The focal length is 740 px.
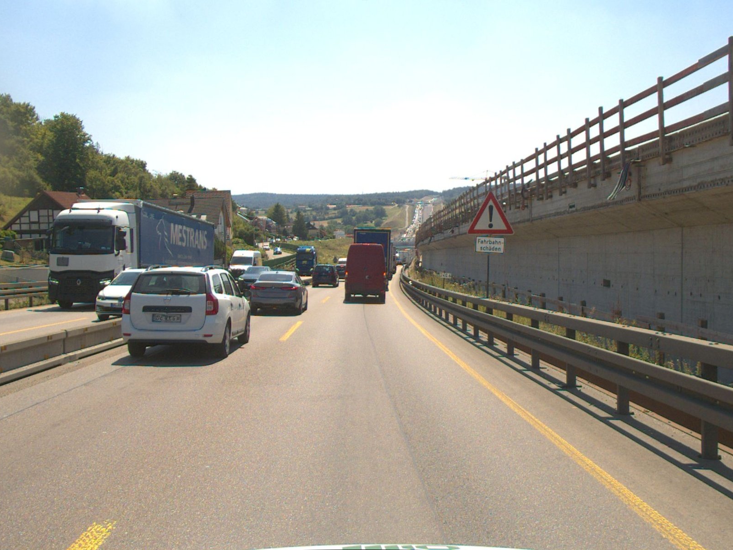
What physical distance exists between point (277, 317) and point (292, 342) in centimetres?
782

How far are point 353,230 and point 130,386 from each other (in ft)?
137

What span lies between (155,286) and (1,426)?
4.54m

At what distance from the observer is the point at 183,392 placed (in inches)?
365

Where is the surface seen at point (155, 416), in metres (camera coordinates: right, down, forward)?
(-2.24, 1.43, 7.84)

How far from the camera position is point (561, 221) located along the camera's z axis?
927 inches

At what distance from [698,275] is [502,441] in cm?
1115

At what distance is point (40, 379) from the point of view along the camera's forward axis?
10235 mm

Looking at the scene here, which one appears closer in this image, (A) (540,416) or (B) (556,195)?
(A) (540,416)

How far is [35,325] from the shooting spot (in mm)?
20532

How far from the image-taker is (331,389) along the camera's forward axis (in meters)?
9.67

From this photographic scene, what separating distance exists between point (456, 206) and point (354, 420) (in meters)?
40.2

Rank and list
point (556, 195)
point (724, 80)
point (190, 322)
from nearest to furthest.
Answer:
point (190, 322)
point (724, 80)
point (556, 195)

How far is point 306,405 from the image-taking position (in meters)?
8.58

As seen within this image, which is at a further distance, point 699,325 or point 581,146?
point 581,146

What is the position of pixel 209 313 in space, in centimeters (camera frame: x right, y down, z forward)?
(-244, 58, 1150)

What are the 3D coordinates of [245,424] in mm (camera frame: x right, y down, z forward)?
(-1213, 1428, 7400)

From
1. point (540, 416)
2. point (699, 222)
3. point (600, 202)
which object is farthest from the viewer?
point (600, 202)

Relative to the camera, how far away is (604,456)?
642 cm

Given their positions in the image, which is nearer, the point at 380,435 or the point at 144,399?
the point at 380,435

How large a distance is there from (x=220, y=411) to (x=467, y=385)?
372cm

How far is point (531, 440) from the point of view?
6916 mm

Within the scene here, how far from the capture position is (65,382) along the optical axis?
396 inches
